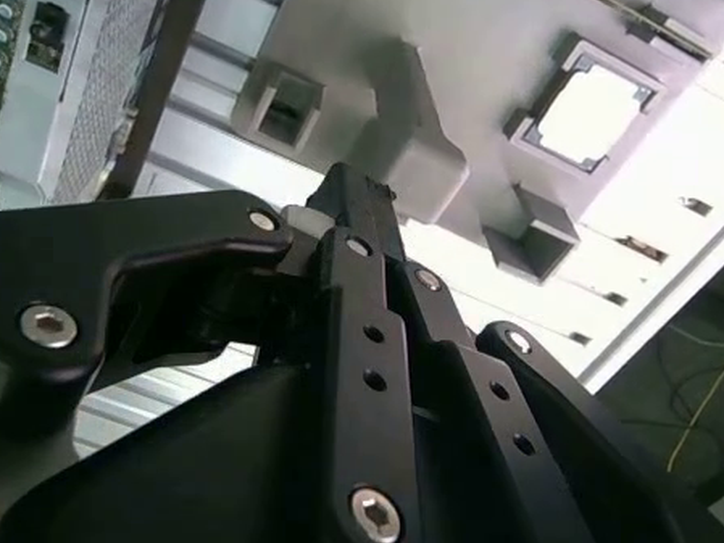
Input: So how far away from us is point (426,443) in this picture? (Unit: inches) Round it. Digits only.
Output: 4
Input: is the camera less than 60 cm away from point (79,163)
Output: Yes
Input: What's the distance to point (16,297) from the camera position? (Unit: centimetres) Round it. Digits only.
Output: 7
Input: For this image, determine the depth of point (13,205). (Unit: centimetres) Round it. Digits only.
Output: 22
